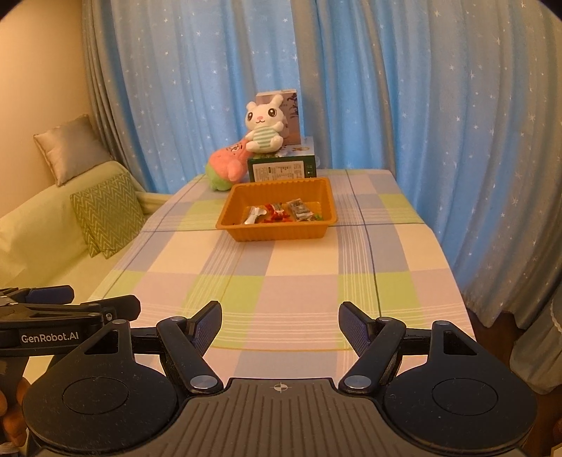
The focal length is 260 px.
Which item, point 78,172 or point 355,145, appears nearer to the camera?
point 355,145

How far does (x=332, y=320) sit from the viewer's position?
417 millimetres

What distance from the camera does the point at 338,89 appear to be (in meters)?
0.858

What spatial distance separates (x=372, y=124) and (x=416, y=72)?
0.280m

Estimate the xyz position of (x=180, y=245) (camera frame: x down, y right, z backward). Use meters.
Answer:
(0.006, -0.261, -0.645)

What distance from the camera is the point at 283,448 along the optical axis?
0.038 m

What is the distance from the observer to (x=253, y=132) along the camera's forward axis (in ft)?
2.460

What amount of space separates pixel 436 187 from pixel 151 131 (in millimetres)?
1519

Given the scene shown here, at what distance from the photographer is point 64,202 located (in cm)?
106.4

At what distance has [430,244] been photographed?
54.1cm

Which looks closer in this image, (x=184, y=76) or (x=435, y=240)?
(x=435, y=240)

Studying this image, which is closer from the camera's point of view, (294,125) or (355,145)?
(294,125)

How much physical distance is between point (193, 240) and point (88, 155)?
1249 mm

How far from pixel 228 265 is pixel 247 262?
0.044m

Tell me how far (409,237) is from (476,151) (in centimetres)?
59.1

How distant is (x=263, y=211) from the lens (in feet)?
2.254

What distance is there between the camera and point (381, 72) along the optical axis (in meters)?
0.702

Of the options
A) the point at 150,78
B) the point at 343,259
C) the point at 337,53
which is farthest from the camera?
the point at 150,78

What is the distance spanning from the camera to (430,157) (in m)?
0.873

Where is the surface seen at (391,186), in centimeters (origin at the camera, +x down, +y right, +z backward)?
(-18.5, 36.1, -79.7)

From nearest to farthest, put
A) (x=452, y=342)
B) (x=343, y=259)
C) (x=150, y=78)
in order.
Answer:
(x=452, y=342) → (x=343, y=259) → (x=150, y=78)

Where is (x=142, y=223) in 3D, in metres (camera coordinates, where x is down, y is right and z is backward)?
(-0.116, -0.825, -1.409)

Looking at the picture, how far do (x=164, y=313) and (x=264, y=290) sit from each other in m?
0.203
